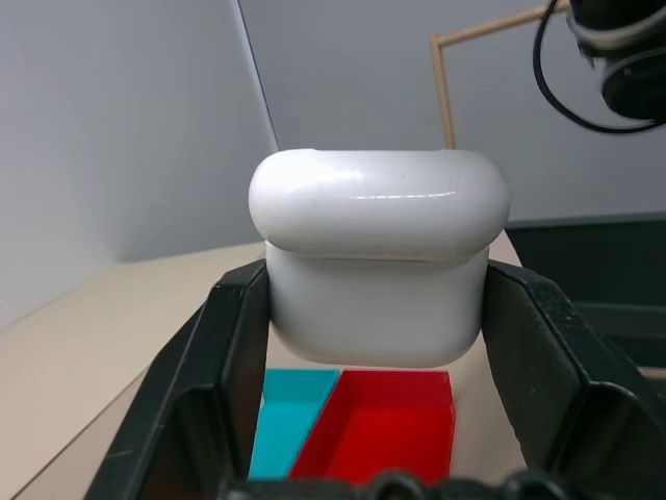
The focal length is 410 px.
(1) Find which of the surface at (x=394, y=323) and the surface at (x=231, y=471) lies farther from the camera. Reply in plain English.
Solution: the surface at (x=394, y=323)
(2) Find the depth of the surface at (x=355, y=453). Answer in mm. Reply in plain English.
Solution: That's 243 millimetres.
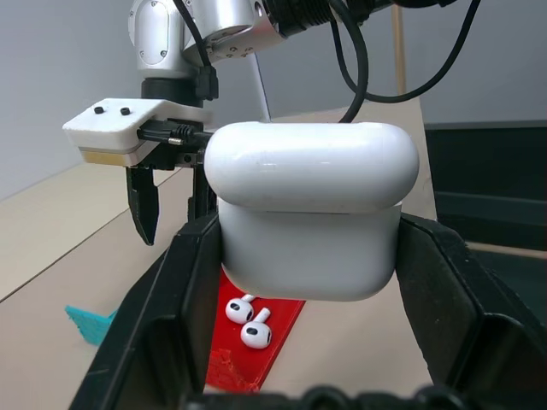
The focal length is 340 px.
(3) Find which of the surface at (x=279, y=371) and the surface at (x=335, y=172) lies farther from the camera. Reply in plain English.
Solution: the surface at (x=279, y=371)
(4) Find the depth of the surface at (x=178, y=155). Answer in mm. Reply in plain English.
Solution: That's 234 millimetres.
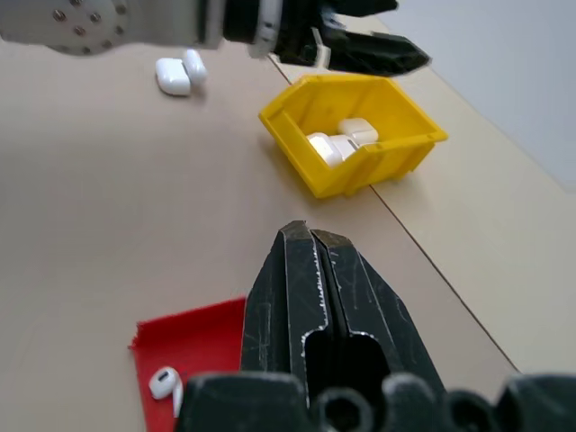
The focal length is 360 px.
(5) Find which of the surface at (x=517, y=195) and the surface at (x=141, y=394) lies farther from the camera. Reply in plain English.
Solution: the surface at (x=517, y=195)
(6) Find the depth of the surface at (x=433, y=262). Answer in mm. Reply in plain English.
Solution: That's 366 millimetres.
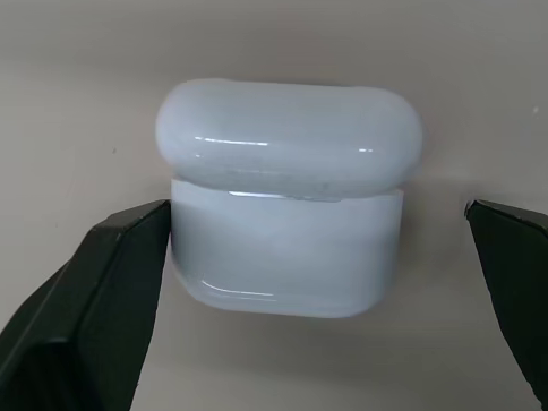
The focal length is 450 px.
(7) Find the depth of the surface at (x=298, y=216). Answer in mm. Reply in plain English.
Solution: That's 86 millimetres.
